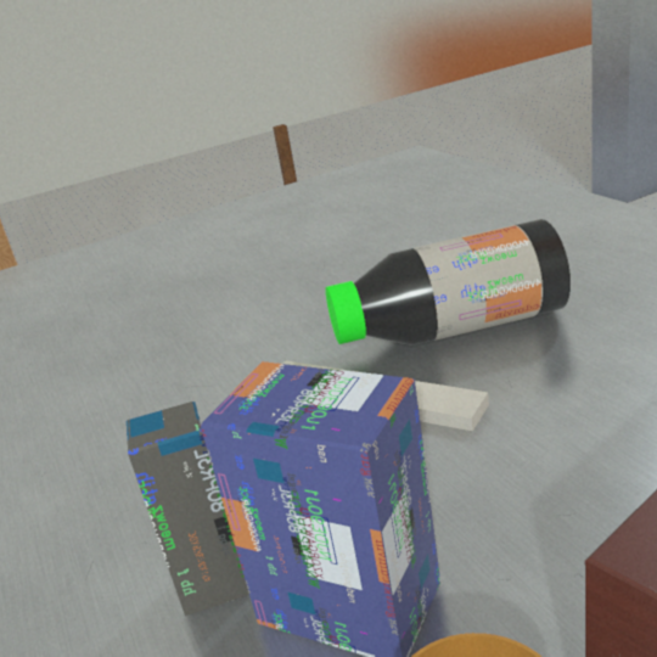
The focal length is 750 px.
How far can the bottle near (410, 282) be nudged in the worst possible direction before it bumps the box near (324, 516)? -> Approx. 123 mm
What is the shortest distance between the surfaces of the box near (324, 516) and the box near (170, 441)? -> Approx. 9 mm
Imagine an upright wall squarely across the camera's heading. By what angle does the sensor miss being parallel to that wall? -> Approx. 27 degrees
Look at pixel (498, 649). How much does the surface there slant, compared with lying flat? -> Approx. 86 degrees
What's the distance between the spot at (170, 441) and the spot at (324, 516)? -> Approx. 52 mm
